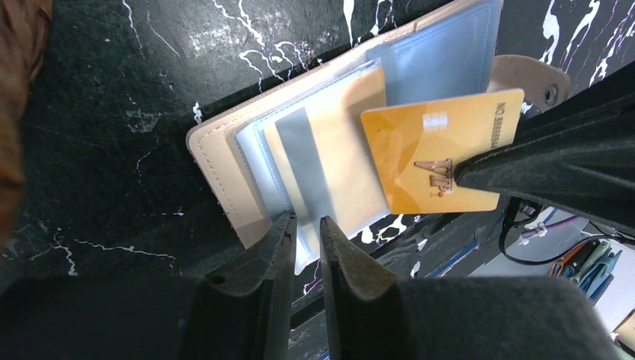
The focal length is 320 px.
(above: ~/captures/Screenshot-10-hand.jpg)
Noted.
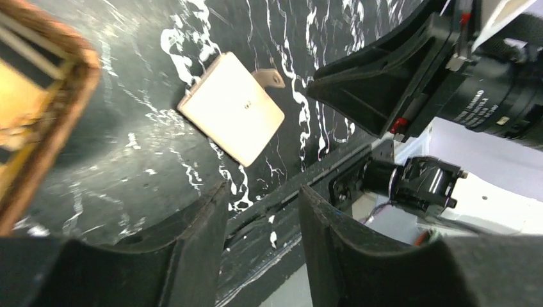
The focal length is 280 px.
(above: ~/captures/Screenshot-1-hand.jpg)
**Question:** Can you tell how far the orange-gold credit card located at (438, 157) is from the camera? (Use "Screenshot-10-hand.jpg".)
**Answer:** around 0.139 m

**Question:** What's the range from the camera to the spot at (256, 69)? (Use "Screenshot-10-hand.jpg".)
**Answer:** around 0.111 m

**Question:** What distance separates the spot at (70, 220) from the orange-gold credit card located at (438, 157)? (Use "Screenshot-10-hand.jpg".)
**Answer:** around 0.139 m

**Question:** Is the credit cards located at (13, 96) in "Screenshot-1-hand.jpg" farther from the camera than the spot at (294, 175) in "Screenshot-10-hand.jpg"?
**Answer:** yes

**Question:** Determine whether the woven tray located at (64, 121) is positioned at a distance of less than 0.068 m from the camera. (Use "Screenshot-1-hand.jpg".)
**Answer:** no

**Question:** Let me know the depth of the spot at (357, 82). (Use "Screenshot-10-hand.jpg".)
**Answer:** around 0.128 m

